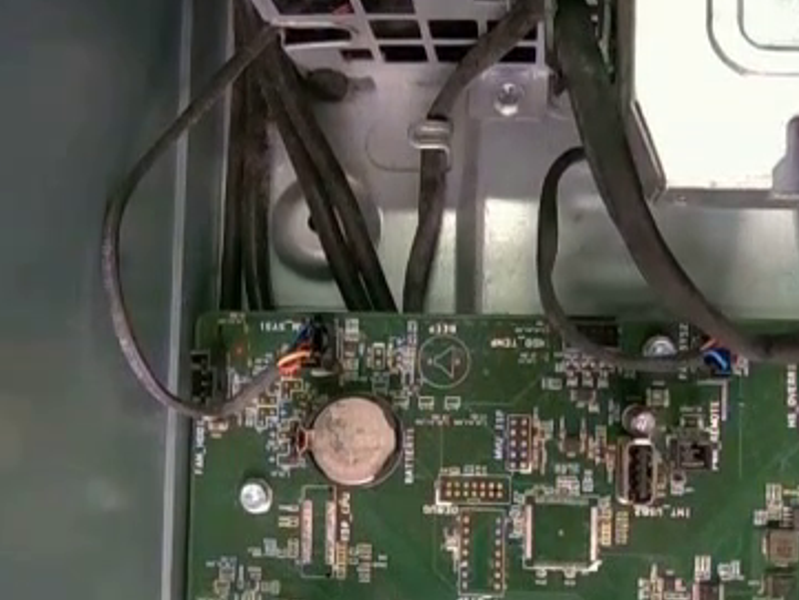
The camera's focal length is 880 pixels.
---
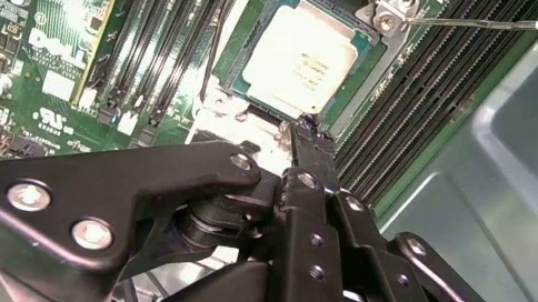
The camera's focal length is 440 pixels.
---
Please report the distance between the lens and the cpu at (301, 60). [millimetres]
199mm.
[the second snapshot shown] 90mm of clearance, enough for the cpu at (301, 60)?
Yep.
